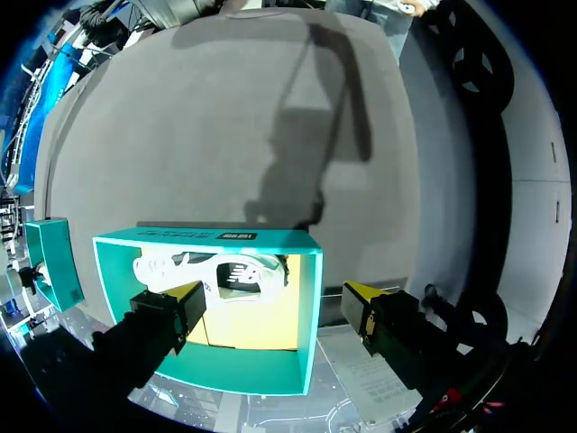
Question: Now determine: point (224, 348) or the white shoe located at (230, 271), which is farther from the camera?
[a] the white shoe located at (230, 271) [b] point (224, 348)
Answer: b

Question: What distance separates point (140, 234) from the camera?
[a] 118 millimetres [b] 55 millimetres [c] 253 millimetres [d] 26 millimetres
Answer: c

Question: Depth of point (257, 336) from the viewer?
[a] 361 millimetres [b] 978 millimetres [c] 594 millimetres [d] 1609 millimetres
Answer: a

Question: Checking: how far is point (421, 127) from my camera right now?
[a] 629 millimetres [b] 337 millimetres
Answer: b

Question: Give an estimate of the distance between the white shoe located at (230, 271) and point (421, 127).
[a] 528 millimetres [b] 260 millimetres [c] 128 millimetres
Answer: a

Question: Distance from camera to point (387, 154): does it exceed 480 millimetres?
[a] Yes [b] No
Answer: b

